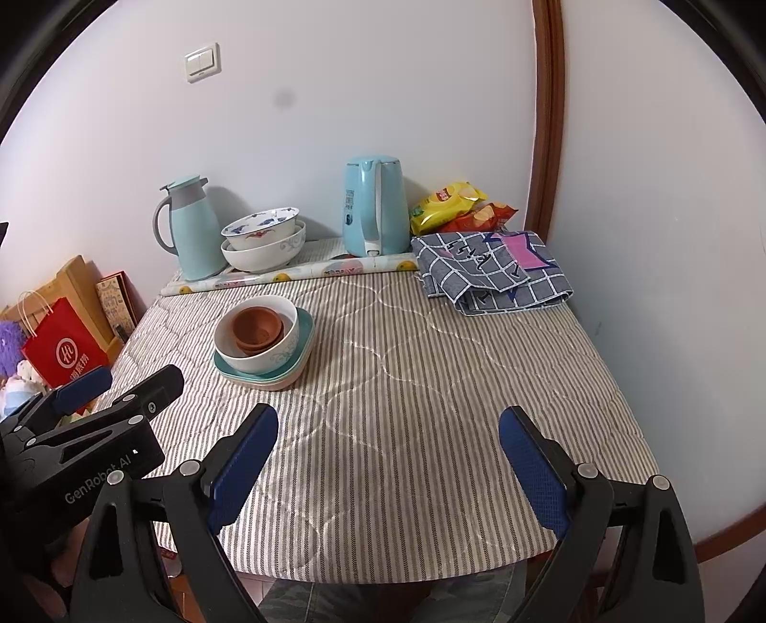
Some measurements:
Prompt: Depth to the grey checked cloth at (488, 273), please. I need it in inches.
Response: 19.7 inches.

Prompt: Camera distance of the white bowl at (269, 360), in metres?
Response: About 0.336 metres from the camera.

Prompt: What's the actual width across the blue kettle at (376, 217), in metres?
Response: Around 0.123 metres across.

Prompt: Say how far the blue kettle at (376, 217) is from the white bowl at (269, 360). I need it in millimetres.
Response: It comes to 305 millimetres.

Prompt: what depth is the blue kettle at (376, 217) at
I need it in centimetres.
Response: About 49.2 centimetres from the camera.

